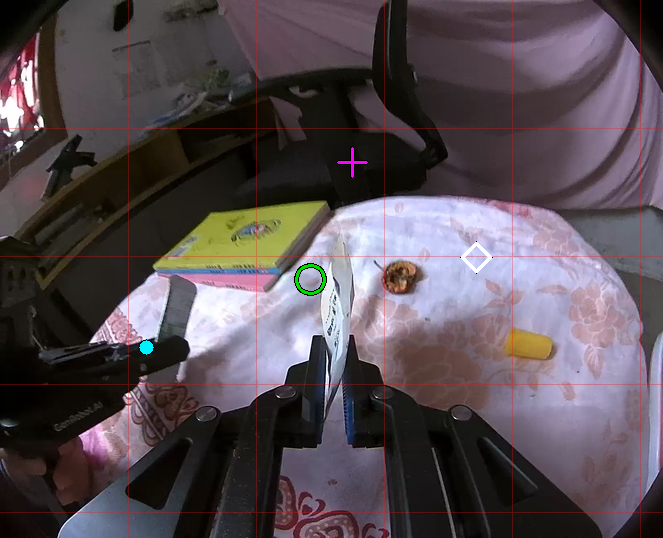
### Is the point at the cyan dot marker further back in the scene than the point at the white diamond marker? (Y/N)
N

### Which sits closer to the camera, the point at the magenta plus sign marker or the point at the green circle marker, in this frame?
the point at the green circle marker

